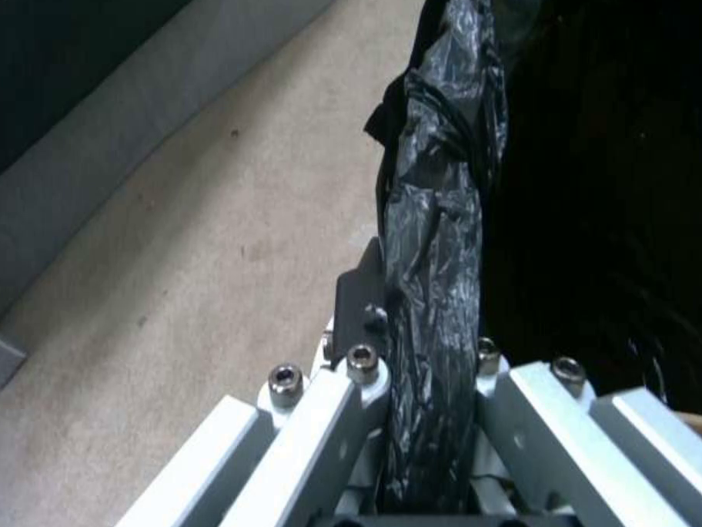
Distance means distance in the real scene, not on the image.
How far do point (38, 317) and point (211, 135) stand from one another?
38.4cm

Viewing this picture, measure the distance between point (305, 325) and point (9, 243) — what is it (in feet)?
1.740

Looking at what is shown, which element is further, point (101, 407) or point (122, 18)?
point (122, 18)

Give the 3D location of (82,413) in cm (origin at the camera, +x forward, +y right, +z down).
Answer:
(47.6, -34.8, 14.6)

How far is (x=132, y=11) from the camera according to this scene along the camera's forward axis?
59.9cm

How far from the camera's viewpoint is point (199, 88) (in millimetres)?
810

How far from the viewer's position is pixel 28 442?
46.6cm

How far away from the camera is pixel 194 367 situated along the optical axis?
48.4 cm

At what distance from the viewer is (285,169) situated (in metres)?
0.672

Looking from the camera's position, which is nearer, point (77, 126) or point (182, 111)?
point (77, 126)

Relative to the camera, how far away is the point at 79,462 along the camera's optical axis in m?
0.440

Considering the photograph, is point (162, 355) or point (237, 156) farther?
point (237, 156)

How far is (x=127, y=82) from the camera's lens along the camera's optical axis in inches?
26.61

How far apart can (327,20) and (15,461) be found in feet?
2.881

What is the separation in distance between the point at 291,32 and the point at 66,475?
81.7cm

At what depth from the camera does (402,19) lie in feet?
2.874

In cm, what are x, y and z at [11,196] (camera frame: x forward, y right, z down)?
(58.5, -54.1, -8.1)

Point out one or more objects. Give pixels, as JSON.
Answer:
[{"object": "folded black bag", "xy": [432, 244]}]
